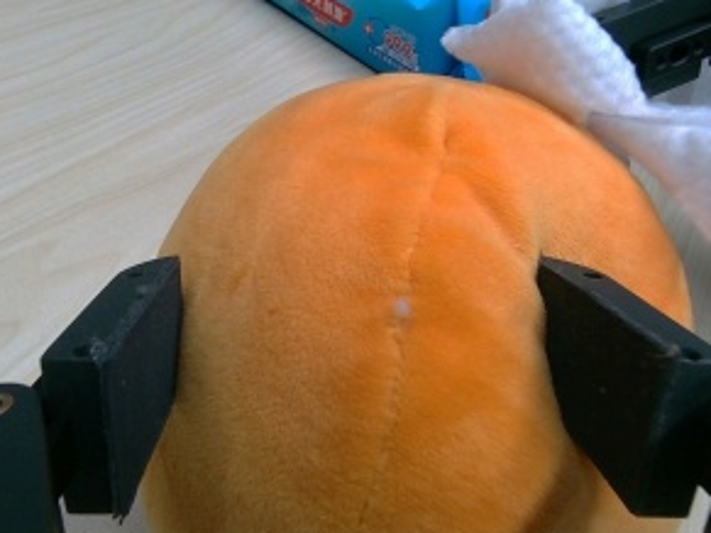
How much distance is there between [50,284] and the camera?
0.575 ft

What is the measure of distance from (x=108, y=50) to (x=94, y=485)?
28.6 centimetres

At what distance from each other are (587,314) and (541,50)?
63mm

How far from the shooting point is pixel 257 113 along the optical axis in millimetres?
271

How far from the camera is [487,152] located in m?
0.094

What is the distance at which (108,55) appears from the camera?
0.925 ft

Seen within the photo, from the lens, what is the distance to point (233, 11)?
347 mm

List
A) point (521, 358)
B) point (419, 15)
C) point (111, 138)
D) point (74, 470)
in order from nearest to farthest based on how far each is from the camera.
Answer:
point (74, 470) → point (521, 358) → point (111, 138) → point (419, 15)

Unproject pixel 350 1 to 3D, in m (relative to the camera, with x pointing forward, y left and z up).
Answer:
(0.307, 0.003, 0.155)

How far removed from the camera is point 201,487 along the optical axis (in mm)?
82

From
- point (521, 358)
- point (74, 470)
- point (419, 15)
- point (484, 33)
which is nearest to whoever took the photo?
point (74, 470)

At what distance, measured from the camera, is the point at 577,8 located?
0.386 ft

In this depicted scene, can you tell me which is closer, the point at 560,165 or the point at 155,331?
the point at 155,331

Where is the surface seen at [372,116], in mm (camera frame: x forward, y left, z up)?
(99, -3, 28)

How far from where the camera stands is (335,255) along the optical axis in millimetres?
84

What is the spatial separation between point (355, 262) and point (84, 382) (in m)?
0.042

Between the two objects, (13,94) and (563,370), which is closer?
(563,370)

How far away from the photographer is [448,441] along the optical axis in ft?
0.254

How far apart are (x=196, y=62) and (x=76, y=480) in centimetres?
27.7

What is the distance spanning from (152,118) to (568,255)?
21.9cm

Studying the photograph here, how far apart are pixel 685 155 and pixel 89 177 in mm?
207

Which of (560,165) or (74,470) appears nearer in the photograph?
(74,470)

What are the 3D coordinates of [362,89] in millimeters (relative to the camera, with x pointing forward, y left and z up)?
(109, -1, 36)
